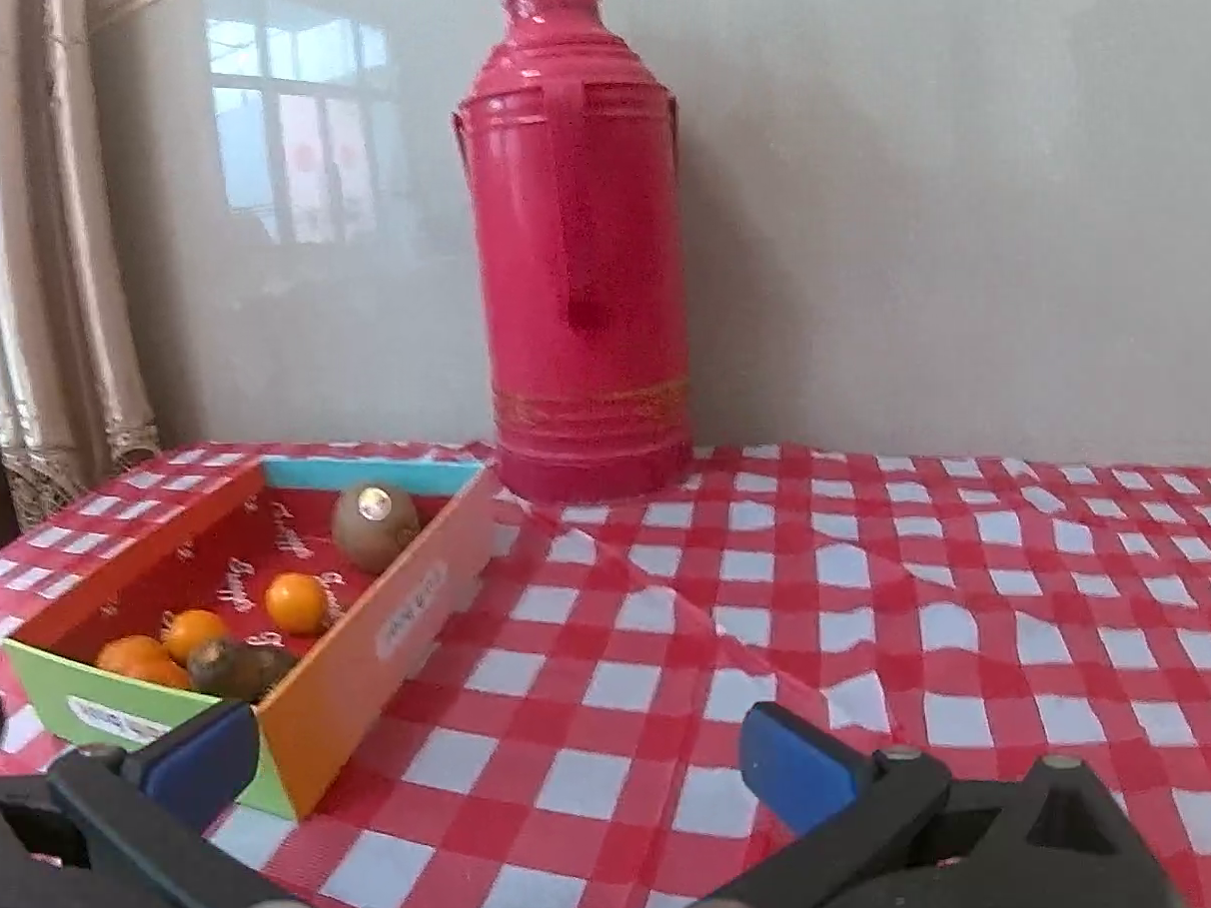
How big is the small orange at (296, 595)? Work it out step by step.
Physical size ≈ 3.3 cm
Edge pixels: (296, 572), (296, 633)
Size in pixels = 633 - 572 = 61 px
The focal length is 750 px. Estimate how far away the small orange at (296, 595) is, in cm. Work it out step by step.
Depth = focal length * physical size / size in pixels = 750 * 3.3 / 61 = 40.6 cm
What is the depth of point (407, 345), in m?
0.706
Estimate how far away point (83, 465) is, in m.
0.779
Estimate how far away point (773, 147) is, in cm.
51.8
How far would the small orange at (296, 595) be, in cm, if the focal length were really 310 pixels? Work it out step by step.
Depth = focal length * physical size / size in pixels = 310 * 3.3 / 61 = 16.8 cm
